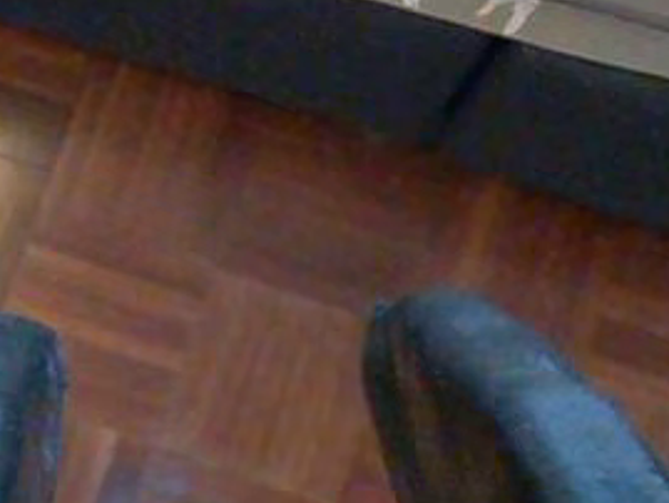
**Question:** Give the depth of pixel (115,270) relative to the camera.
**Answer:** 68.9cm

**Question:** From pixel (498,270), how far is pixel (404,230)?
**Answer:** 7.1cm

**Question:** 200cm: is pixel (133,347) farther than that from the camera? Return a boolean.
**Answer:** false

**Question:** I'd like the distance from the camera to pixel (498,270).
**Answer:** 71.5cm

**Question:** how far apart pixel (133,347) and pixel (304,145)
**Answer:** 18.4cm

